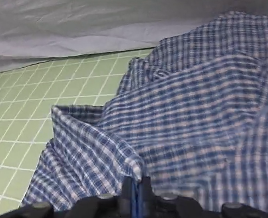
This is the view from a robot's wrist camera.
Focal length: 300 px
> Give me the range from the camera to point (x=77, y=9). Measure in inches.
19.5 in.
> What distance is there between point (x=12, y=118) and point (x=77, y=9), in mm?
223 mm.
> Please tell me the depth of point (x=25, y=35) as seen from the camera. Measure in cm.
58.9 cm.
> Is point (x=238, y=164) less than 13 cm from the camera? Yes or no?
No.
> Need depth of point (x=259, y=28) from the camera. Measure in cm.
34.3 cm.
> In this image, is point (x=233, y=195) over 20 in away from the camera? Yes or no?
No.
